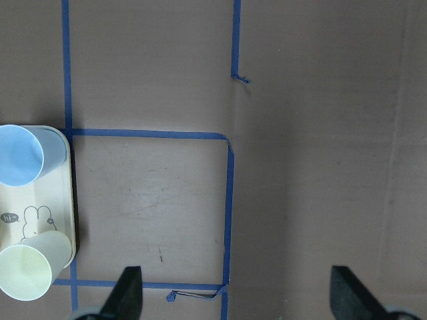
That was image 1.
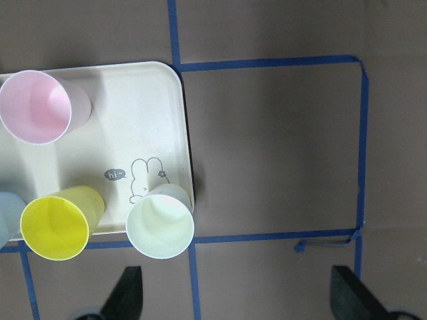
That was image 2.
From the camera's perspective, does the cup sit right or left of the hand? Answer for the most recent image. left
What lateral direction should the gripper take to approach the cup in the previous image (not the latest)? left
